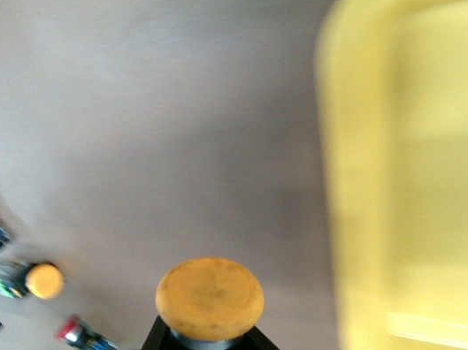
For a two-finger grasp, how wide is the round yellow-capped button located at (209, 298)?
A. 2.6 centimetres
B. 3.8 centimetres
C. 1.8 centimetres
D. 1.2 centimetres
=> B
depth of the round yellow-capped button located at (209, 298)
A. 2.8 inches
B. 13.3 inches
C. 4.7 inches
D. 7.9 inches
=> C
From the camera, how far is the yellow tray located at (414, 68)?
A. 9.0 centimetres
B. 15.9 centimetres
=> B
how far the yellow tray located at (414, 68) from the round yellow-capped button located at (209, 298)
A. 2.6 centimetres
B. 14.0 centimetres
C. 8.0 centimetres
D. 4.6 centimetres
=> B
